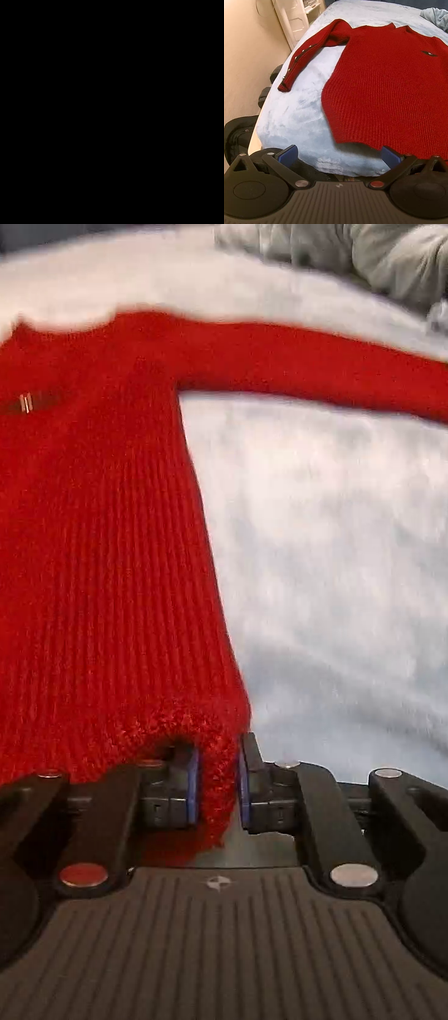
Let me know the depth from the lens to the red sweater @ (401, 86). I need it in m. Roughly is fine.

Approximately 0.28 m.

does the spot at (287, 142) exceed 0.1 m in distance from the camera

Yep

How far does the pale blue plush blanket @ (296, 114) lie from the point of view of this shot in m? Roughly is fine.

Looks like 0.28 m.

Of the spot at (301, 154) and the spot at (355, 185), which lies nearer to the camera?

The spot at (355, 185), it seems.

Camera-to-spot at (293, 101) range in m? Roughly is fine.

It's 0.31 m away.

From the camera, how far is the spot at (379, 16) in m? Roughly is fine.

Close to 0.62 m.

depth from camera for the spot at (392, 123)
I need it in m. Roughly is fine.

About 0.23 m from the camera.

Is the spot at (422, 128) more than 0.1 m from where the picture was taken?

Yep

